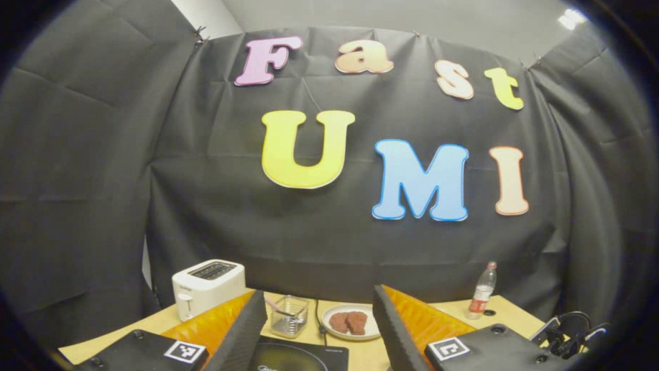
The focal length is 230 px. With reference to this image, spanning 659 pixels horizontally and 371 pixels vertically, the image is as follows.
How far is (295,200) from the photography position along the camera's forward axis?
817 millimetres

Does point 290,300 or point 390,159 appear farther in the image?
point 390,159

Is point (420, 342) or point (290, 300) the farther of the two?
point (290, 300)

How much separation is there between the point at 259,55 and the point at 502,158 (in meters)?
1.260

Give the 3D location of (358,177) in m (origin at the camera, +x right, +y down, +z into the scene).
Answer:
(0.104, -0.034, 0.823)

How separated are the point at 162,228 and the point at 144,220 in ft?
0.308

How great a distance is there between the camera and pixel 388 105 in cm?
85.4

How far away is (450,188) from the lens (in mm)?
790

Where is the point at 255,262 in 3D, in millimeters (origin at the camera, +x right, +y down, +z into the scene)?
(-279, 334, 796)

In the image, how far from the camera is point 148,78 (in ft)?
2.254

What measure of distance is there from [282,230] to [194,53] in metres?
1.230

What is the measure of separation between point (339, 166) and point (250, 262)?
0.531 m

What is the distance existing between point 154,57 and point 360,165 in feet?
3.730

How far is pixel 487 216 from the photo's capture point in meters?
0.753

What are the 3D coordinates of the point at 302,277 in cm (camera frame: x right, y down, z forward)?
(-9.4, 38.5, 78.4)

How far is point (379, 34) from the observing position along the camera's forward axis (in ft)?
3.060

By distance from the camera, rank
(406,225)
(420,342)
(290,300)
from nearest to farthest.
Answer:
1. (420,342)
2. (290,300)
3. (406,225)

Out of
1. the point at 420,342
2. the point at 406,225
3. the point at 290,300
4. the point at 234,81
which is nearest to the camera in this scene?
the point at 420,342

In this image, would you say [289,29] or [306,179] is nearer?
[306,179]

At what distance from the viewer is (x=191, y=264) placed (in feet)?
2.606

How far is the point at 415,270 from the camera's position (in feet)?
2.472

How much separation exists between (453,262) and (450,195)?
28.7cm

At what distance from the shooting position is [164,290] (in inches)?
30.04
